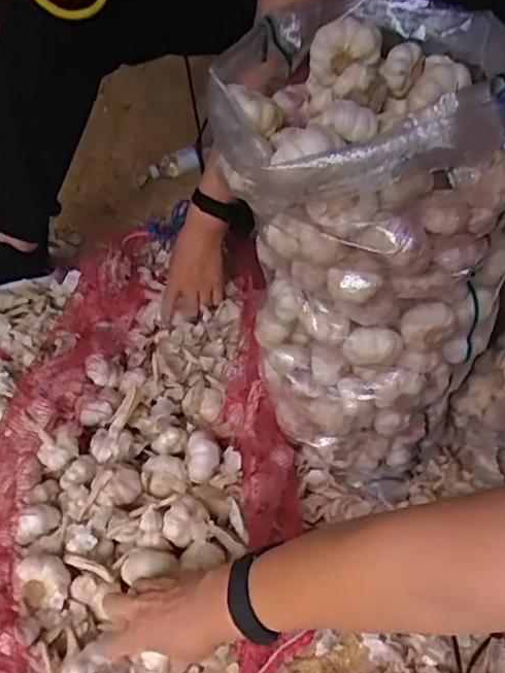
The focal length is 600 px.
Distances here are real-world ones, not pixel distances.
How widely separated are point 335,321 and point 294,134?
0.188 metres

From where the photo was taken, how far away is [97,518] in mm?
675

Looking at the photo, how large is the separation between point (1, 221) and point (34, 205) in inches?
2.43

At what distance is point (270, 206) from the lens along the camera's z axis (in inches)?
22.31

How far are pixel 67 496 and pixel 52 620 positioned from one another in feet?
0.460

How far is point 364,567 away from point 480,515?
82 millimetres

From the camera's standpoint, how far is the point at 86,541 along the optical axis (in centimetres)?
66.5

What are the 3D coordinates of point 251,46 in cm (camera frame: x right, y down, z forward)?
(0.0, -28.3, 60.3)

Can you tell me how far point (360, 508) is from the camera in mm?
755

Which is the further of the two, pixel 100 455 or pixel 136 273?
pixel 136 273

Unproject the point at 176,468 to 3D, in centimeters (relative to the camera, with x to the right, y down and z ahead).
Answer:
(-9.4, 16.5, 74.5)

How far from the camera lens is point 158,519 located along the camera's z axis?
0.679 m

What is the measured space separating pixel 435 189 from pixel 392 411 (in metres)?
0.270

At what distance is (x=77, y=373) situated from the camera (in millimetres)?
858

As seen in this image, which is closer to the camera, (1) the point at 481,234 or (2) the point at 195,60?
(1) the point at 481,234

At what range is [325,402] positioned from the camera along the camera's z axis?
0.686 metres

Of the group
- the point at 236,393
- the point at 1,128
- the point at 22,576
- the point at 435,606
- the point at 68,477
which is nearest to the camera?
the point at 435,606

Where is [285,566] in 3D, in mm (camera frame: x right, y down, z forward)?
(24, 164, 423)

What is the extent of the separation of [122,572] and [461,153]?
0.535 m

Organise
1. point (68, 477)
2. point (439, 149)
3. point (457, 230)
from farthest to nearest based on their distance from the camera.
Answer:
point (68, 477), point (457, 230), point (439, 149)

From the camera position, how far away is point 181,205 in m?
1.063

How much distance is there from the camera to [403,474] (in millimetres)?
787

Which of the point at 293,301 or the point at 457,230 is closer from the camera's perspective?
the point at 457,230
